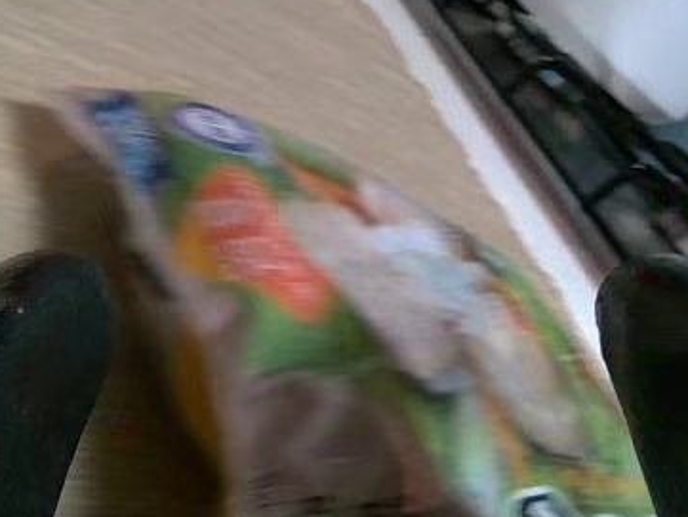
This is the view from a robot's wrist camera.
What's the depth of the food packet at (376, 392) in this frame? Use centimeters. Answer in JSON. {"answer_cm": 12.2}
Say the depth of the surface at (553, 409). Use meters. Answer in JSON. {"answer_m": 0.160}
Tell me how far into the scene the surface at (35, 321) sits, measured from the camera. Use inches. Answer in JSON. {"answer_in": 3.0}
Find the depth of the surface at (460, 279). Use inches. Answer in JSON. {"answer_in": 6.8}
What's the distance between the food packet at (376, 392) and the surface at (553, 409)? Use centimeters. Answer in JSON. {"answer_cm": 5.3}
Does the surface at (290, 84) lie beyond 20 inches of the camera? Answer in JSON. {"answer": false}
